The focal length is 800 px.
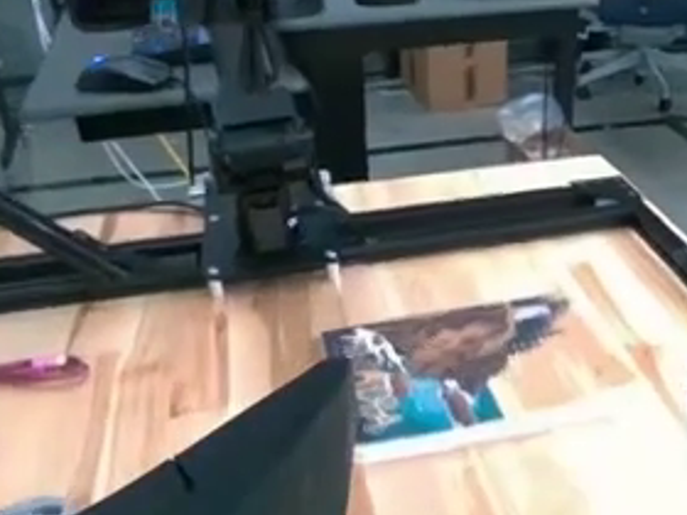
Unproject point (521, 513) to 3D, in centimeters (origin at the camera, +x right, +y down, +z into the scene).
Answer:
(11.1, 15.9, 48.5)

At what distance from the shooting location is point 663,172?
2.691m

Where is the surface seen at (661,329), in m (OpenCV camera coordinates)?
(0.262, 0.060, 0.627)

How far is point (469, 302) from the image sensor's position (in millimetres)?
687

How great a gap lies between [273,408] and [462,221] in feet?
2.358

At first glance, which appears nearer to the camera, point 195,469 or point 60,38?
point 195,469

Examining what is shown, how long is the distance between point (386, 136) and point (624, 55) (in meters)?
1.215

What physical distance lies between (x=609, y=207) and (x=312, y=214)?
0.300m

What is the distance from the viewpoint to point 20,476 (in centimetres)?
56.2

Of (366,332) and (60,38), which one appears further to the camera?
(60,38)

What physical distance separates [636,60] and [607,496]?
321.9 cm

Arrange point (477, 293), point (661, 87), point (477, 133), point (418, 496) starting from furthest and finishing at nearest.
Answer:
point (661, 87) → point (477, 133) → point (477, 293) → point (418, 496)

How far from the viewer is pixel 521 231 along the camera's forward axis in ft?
2.532

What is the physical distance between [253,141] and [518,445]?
0.333 m

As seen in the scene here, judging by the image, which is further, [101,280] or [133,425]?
[101,280]

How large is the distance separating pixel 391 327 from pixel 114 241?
0.314 metres

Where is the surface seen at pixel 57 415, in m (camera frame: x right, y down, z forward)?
(-0.203, 0.114, 0.613)

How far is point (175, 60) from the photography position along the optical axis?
108.6 centimetres

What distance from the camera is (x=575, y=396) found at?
0.563 metres

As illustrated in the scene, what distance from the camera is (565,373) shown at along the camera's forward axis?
0.586m

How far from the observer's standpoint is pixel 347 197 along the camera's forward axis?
873 mm

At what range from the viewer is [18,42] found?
3333 millimetres

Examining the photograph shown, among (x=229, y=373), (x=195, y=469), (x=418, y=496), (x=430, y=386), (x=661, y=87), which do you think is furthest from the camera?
(x=661, y=87)
